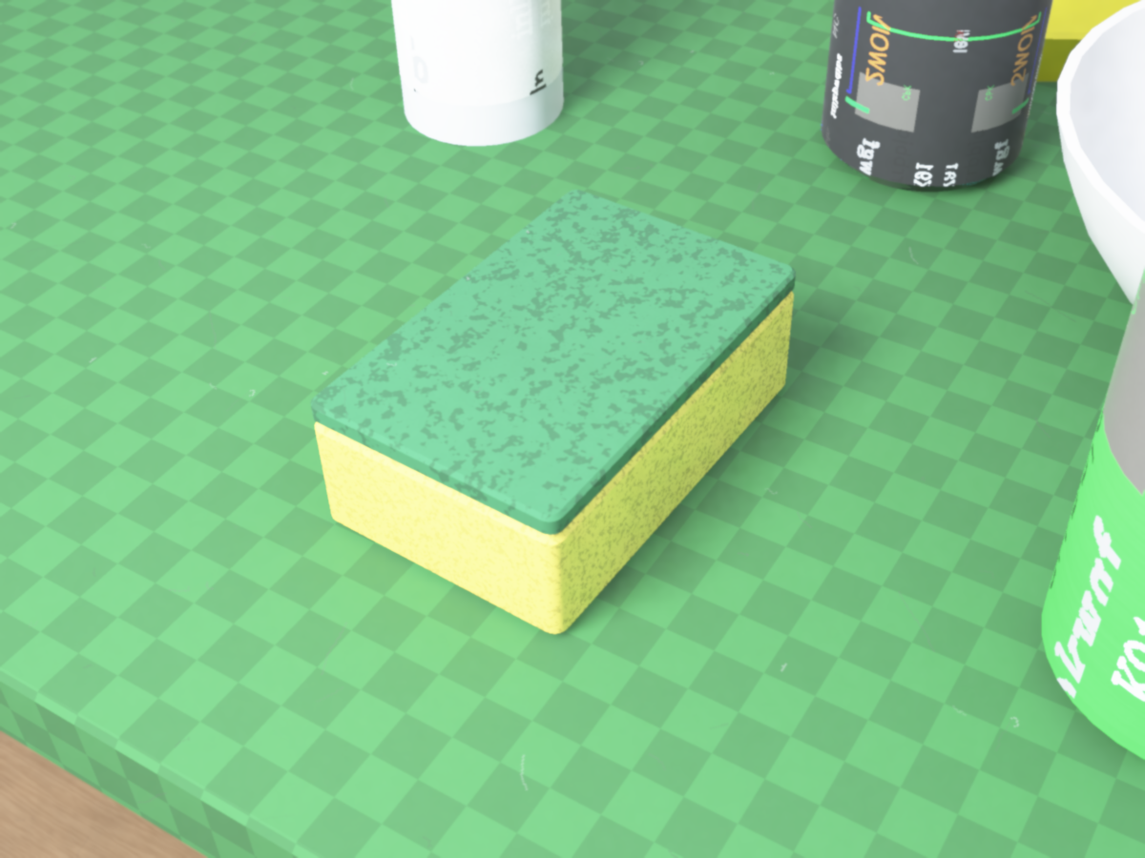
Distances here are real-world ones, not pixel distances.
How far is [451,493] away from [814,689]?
0.294 feet

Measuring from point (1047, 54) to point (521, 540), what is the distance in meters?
0.301

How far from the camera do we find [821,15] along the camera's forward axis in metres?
0.547

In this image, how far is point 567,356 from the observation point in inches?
13.31

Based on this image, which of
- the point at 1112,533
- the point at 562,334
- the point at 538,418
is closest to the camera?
the point at 1112,533

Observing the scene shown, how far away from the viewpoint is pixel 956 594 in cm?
33.2

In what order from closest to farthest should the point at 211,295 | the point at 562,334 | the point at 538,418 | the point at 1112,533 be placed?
1. the point at 1112,533
2. the point at 538,418
3. the point at 562,334
4. the point at 211,295

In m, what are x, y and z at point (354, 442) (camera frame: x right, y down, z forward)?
(-0.049, 0.003, 0.328)

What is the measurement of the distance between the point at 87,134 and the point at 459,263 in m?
0.154

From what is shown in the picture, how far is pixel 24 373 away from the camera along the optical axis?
0.399 meters

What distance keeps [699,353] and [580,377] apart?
29 mm

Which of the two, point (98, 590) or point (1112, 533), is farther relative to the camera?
point (98, 590)

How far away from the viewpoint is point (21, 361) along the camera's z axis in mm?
403

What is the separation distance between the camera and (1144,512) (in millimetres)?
262

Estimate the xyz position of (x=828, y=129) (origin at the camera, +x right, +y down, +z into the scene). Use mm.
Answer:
(82, -96, 463)

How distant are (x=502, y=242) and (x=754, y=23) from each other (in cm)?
16.7

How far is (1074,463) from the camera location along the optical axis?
14.29 inches

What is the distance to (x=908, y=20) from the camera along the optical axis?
0.415 m

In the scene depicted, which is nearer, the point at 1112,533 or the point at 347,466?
the point at 1112,533

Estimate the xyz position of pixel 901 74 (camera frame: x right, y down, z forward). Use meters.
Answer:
(0.097, -0.105, 0.426)

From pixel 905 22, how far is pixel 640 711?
223 mm

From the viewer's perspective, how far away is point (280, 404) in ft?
1.270

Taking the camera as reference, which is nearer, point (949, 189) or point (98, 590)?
point (98, 590)
